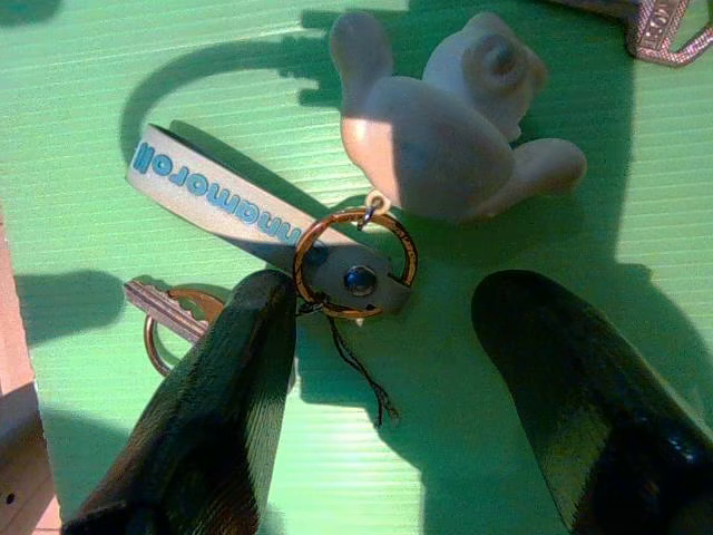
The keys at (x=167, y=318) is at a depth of 4.3 in.
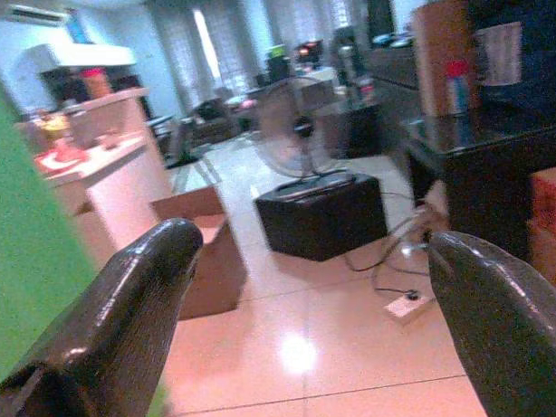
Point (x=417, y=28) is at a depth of 42.8 in.
